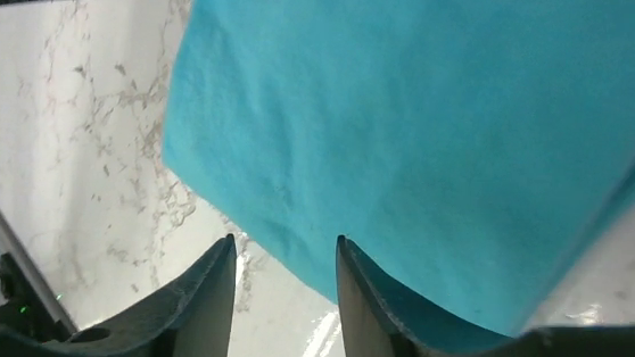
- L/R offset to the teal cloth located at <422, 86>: 5.2 centimeters to the right
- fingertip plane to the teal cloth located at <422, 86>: 5.5 centimeters
